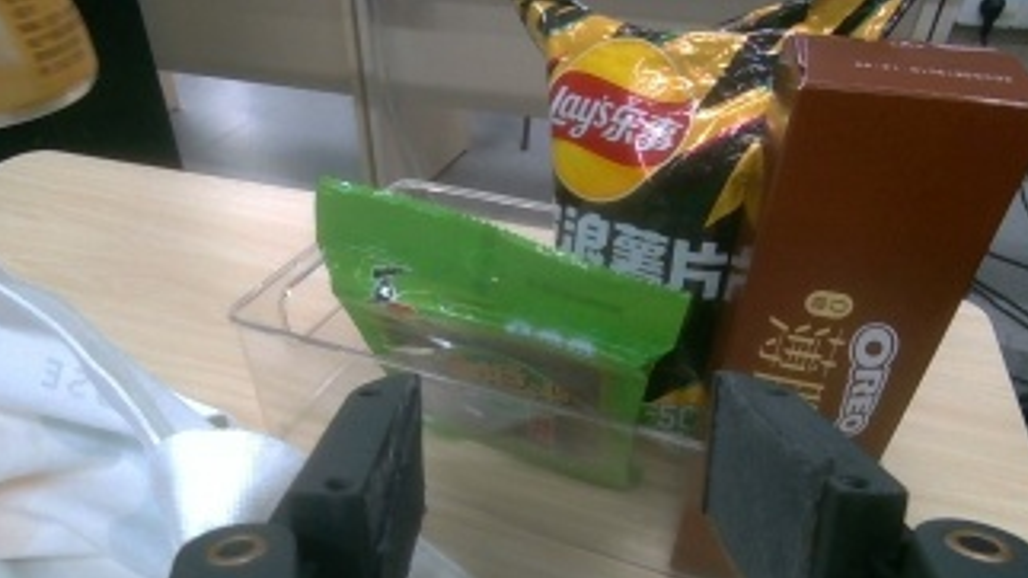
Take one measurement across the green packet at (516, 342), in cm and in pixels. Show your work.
Actual size ≈ 10.7 cm
Edges: (332, 282), (647, 385)
Size in the image = √((647 - 332)² + (385 - 282)²) = 331 px
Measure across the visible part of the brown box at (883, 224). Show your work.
Actual size ≈ 5.7 cm
Edges: (767, 165), (972, 270)
Size in the image = √((972 - 767)² + (270 - 165)²) = 230 px
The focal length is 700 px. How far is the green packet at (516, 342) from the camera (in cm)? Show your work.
Depth = focal length · actual size / size in the image = 700 · 10.7 / 331 = 22.6 cm
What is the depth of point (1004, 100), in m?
0.149
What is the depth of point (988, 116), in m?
0.151
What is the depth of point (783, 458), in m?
0.079
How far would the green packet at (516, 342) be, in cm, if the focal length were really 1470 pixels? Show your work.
Depth = focal length · actual size / size in the image = 1470 · 10.7 / 331 = 47.5 cm
